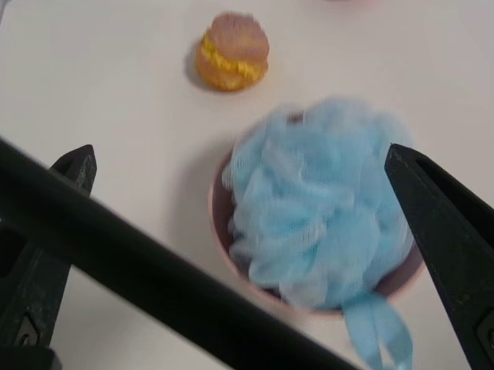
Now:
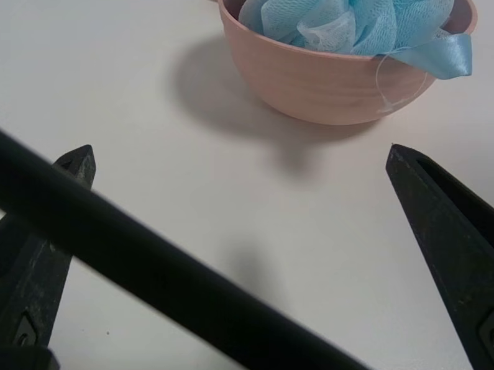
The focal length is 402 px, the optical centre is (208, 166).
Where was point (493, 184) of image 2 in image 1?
[441, 336]
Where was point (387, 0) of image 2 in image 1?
[349, 277]
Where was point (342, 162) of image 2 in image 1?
[321, 318]
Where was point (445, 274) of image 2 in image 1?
on the gripper
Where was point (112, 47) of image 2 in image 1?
[110, 169]
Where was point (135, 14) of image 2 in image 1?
[124, 113]
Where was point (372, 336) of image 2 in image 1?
out of view
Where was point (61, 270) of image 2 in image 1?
on the gripper
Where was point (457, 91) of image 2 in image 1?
hidden
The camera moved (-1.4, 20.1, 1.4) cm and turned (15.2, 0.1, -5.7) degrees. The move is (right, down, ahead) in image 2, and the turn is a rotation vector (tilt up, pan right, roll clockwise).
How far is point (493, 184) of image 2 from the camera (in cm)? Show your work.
In image 1: (441, 336)
Lens distortion: small
Corrected for the turn = (441, 336) rotated by (-15.2, -0.1, 5.7) degrees = (455, 510)
Parallax in y = 510 - 184 = 326 px
Pixels from centre = 510 - 166 = 344 px
Depth = (focal length × move down - pixels from centre × move ahead) / parallax = (402 × 20.1 - 344 × 1.4) / 326 = (8080.2 - 481.6) / 326 = 7598.6 / 326 = 23.3 cm
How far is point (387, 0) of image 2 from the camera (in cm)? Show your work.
In image 1: (349, 277)
Lens distortion: small
Corrected for the turn = (349, 277) rotated by (-15.2, -0.1, 5.7) degrees = (347, 420)
Parallax in y = 420 - 0 = 420 px
Pixels from centre = 420 - 166 = 254 px
Depth = (focal length × move down - pixels from centre × move ahead) / parallax = (402 × 20.1 - 254 × 1.4) / 420 = (8080.2 - 355.6) / 420 = 7724.6 / 420 = 18.4 cm
